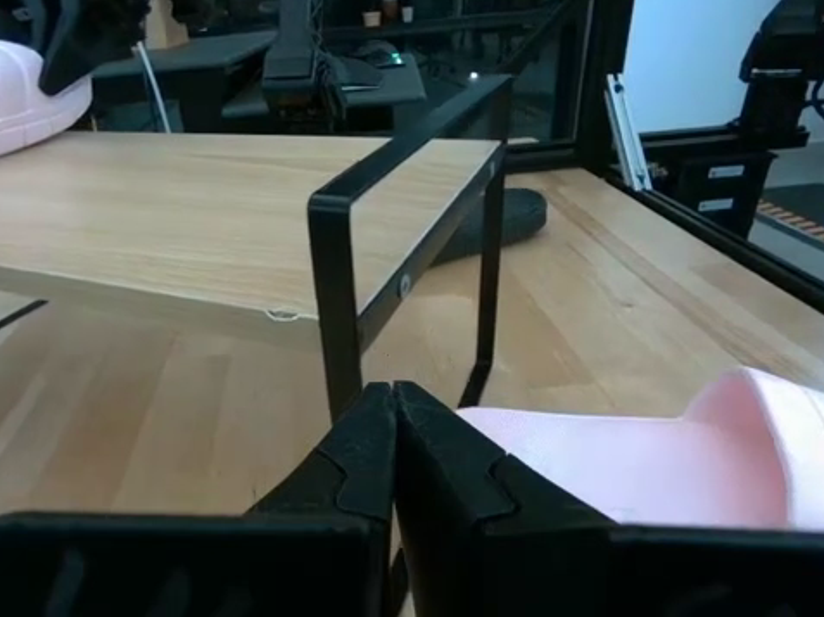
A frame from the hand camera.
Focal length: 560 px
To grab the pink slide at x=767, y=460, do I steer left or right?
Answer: right
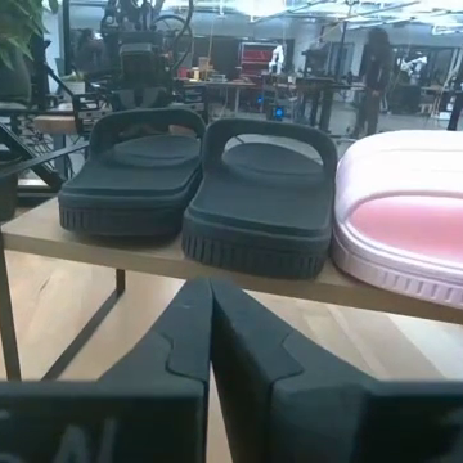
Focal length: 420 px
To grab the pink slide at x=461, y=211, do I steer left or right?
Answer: right
